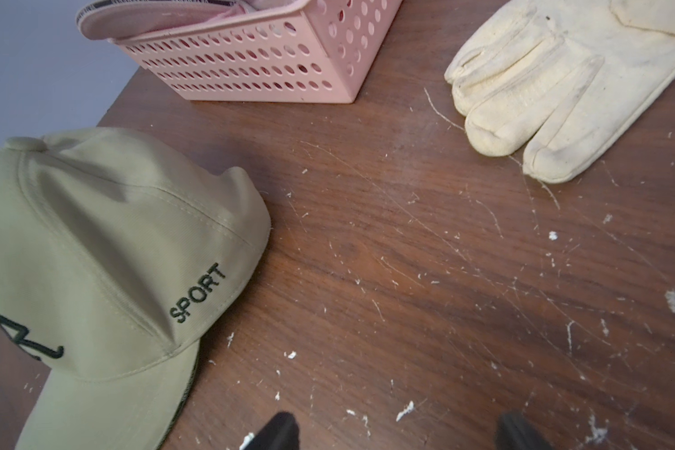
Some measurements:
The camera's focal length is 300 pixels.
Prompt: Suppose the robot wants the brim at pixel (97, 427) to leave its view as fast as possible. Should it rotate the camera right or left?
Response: right

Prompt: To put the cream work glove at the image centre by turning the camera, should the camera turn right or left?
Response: right

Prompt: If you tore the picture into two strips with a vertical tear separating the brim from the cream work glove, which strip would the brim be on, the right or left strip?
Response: left

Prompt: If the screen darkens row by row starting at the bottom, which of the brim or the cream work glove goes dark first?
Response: the brim

